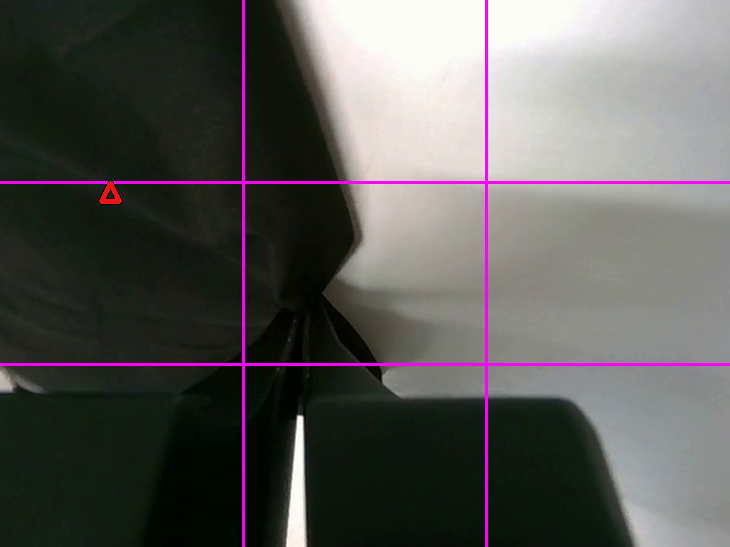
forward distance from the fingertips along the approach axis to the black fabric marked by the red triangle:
30 millimetres
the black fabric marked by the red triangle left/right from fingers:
left 62 millimetres
